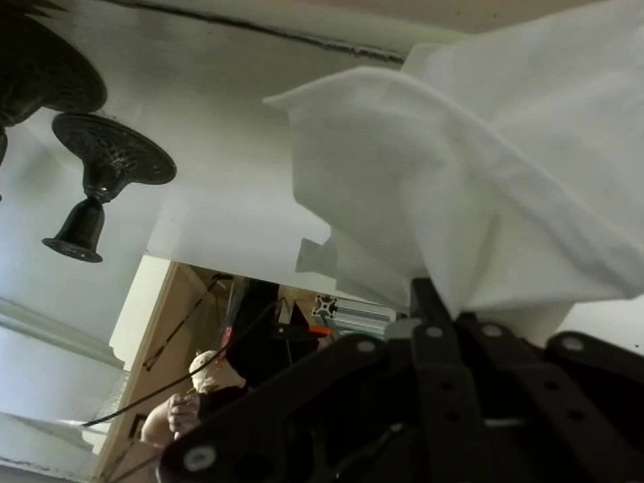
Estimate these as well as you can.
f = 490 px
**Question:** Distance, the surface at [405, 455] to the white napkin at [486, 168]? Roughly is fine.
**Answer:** 0.08m.

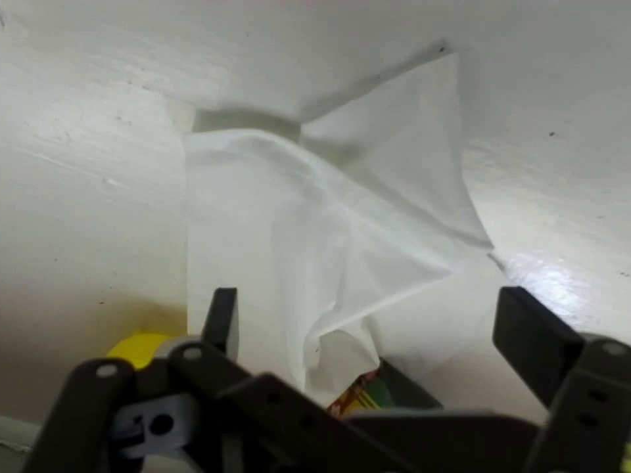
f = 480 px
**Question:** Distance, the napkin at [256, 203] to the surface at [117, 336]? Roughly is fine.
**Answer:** 0.11m.

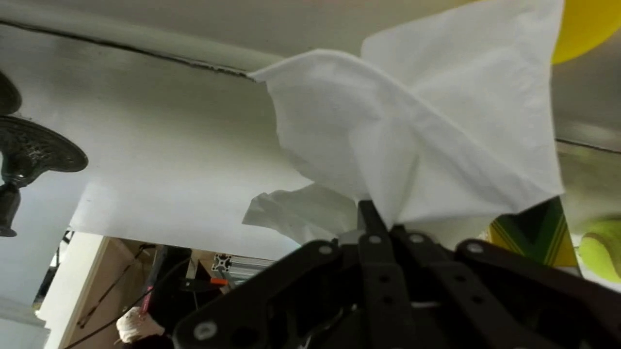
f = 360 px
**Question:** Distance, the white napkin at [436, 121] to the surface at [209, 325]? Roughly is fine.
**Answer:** 0.10m.

